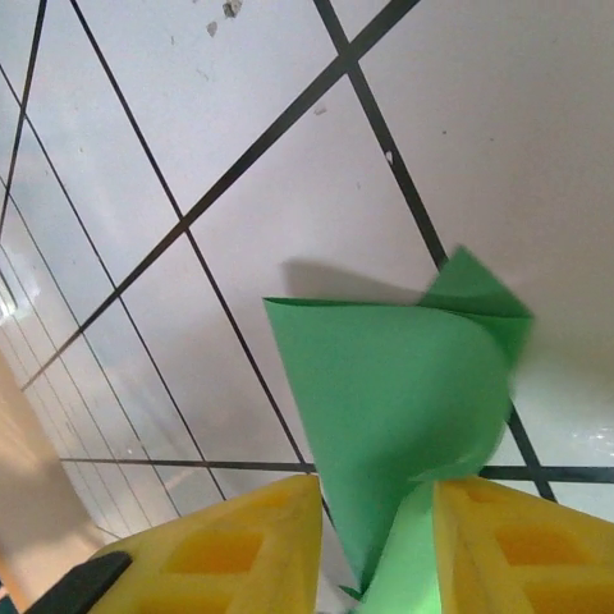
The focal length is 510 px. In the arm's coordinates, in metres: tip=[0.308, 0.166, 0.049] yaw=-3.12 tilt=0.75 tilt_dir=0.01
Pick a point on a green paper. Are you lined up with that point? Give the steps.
Green paper: pixel (399, 386)
Spot straight below the gripper: (479, 410)
Offset right in the picture ≈ -0.022 m
Offset up in the picture ≈ -0.003 m
Picture right, in the arm's axes = (cos(yaw), sin(yaw)) = (cos(-3.12), sin(-3.12)) = (-1.000, -0.022)
Picture up, in the arm's axes = (-sin(yaw), cos(yaw)) = (0.022, -1.000)
Move = offset right · picture right + offset up · picture up = -0.022 · (-1.000, -0.022) + (-0.003) · (0.022, -1.000) = (0.022, 0.003) m
New position = tip + move = (0.308, 0.166) + (0.022, 0.003) = (0.330, 0.169) m
Length of the move = √(0.022² + 0.003²) = 0.022 m
Lined up (within 0.02 m)? 0.022 ≥ 0.02, so no
